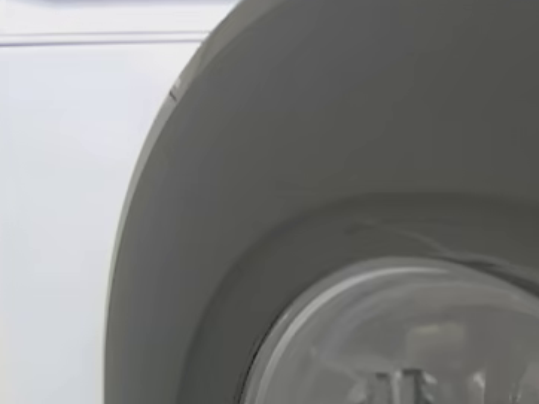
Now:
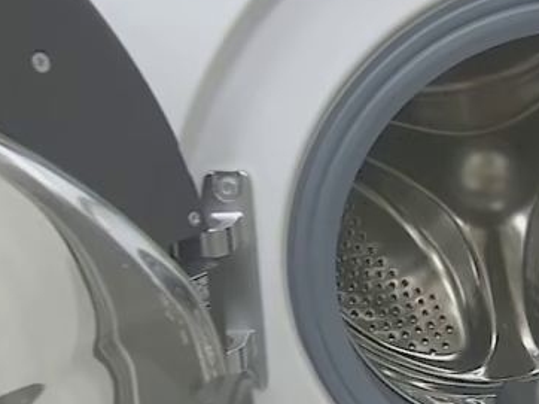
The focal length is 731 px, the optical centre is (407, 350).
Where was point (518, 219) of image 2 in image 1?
[482, 370]
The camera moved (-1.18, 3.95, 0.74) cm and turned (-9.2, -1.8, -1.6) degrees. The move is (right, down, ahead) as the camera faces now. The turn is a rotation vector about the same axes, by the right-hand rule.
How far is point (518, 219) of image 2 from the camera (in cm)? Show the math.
In image 1: (482, 370)
Lens distortion: small
Corrected for the turn = (482, 370) rotated by (9.2, 1.8, 1.6) degrees = (507, 254)
Disparity in y = 254 - 219 = 35 px
Pixels from centre = 254 - 350 = -96 px
Depth = (focal length * move down - pixels from centre * move ahead) / disparity = (731 * 3.95 - (-96) * 0.74) / 35 = (2887.45 - (-71.04)) / 35 = 2958.49 / 35 = 84.5 cm
